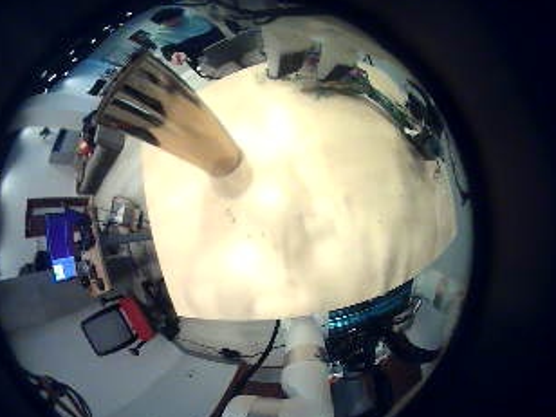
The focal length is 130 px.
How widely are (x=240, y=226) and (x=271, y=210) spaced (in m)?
0.081

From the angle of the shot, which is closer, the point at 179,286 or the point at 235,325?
the point at 179,286

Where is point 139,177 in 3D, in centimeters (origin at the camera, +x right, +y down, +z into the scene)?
(-171.7, -52.4, 115.5)

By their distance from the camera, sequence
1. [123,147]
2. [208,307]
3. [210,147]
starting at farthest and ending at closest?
1. [123,147]
2. [208,307]
3. [210,147]

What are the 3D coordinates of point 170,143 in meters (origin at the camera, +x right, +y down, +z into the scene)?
(-0.136, -0.100, 0.141)

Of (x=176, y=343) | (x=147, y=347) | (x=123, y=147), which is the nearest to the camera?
(x=147, y=347)

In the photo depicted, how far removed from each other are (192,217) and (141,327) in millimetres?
1361

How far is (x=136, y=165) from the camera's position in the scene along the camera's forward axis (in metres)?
1.175

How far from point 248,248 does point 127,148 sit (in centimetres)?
263.9

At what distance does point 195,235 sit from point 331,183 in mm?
358

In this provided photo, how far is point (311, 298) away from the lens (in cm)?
28.5

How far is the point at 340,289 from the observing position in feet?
0.934

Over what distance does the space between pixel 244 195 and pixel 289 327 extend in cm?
36.3

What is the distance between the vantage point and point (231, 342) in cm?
90.7

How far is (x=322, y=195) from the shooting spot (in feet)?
1.011

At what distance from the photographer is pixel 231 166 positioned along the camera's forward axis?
29.8 cm

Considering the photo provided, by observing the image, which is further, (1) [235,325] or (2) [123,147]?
(2) [123,147]

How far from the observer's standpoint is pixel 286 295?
0.946 feet

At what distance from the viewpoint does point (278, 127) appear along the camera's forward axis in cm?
32.9

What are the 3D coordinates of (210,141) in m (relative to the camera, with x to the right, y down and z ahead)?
(-0.099, -0.114, 0.193)

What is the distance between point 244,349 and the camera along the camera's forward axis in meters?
0.898

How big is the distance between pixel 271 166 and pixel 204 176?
0.577ft
